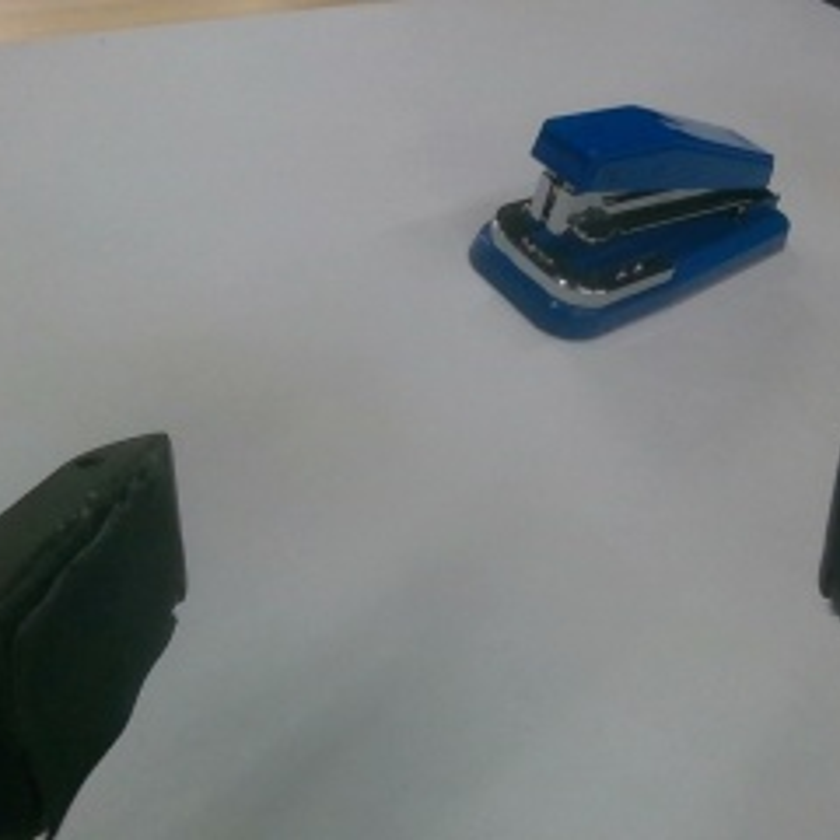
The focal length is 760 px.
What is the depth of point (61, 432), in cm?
18.9
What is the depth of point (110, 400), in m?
0.198
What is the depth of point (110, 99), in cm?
30.1
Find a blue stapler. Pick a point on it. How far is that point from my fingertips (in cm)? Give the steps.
Where the fingertips would meet: at (492, 470), depth ≈ 11.4 cm
Blue stapler: at (645, 218), depth ≈ 25.5 cm
Forward = object depth - fingertip depth = 25.5 - 11.4 = 14.1 cm
Right of the fingertips ≈ 6.4 cm
Down from the fingertips ≈ -7.5 cm
Distance = √(forward² + right² + down²) = √(14.1² + 6.4² + (-7.5)²) = 17.2 cm
